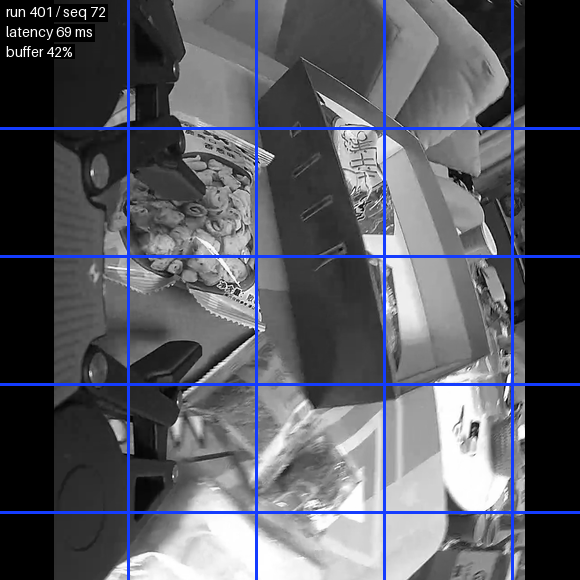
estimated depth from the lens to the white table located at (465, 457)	0.538 meters
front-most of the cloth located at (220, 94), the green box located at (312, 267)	The green box
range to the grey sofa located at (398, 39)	0.337 meters
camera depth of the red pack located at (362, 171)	0.277 meters
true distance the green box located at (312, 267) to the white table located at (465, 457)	0.575 meters
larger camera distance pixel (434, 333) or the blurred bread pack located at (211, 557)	Pixel (434, 333)
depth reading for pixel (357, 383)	0.187 meters
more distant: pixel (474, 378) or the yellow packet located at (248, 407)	Pixel (474, 378)
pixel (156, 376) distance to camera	0.093 meters
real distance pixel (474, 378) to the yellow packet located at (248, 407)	0.453 meters
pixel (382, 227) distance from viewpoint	0.309 meters
